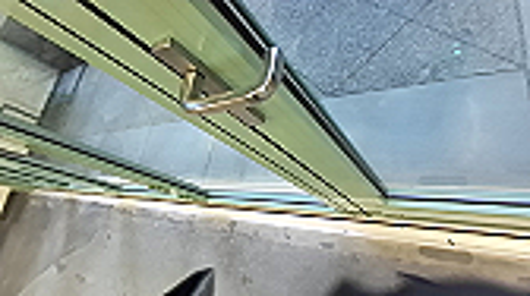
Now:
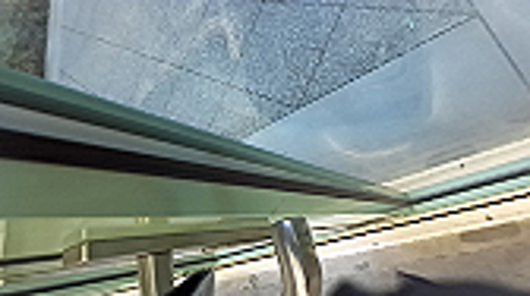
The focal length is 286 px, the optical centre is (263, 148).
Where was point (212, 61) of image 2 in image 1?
[272, 23]
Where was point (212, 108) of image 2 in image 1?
hidden
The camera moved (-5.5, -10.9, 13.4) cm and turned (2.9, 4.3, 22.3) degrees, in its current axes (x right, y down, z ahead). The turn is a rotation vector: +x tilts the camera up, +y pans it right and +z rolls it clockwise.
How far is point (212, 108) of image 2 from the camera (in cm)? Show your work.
In image 1: hidden, so can't triangulate
Depth ≈ 144.5 cm
